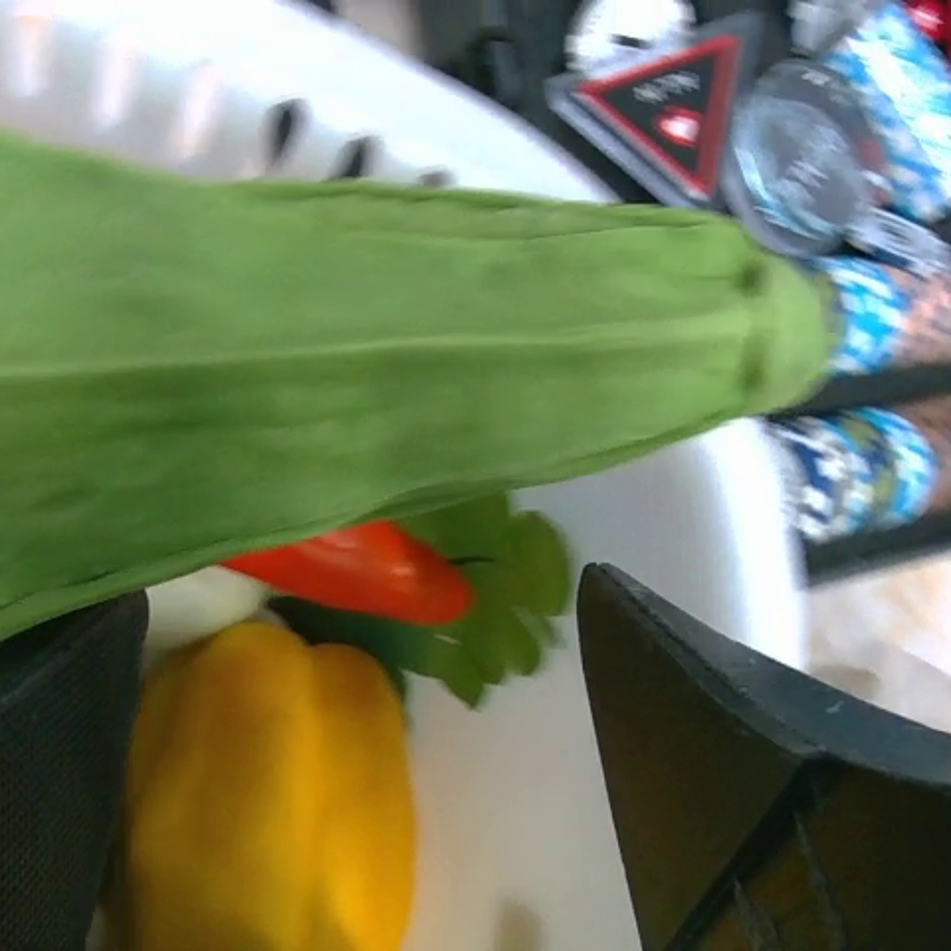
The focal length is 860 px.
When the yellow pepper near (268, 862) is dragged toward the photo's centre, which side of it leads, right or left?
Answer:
right
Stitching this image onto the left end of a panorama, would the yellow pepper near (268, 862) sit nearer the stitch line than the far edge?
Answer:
no
